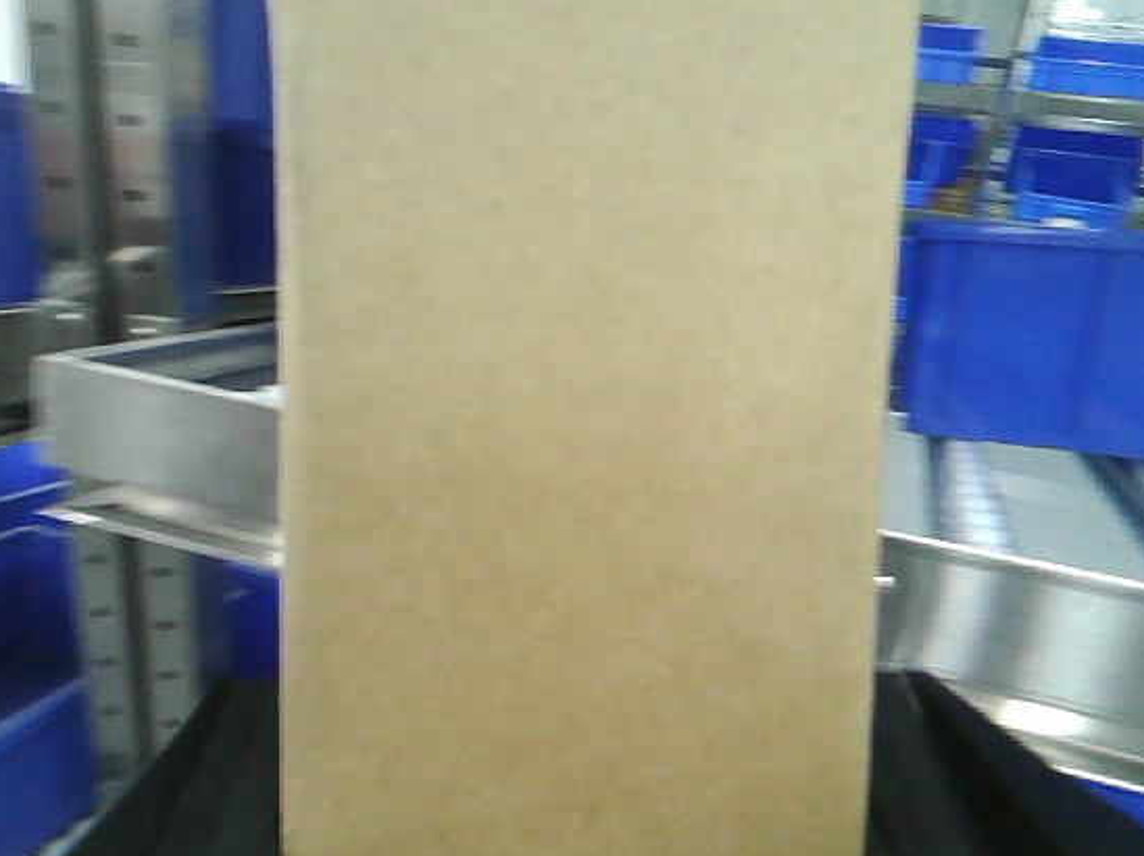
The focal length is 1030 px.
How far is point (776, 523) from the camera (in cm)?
8.6
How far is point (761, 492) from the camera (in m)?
0.086
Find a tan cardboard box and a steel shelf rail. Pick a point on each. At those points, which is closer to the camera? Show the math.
Tan cardboard box: pixel (578, 475), depth ≈ 8.5 cm
Steel shelf rail: pixel (1047, 623), depth ≈ 51.5 cm
Comparison: 8.5 < 51.5
Closer to the camera: tan cardboard box
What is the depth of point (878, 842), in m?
0.088
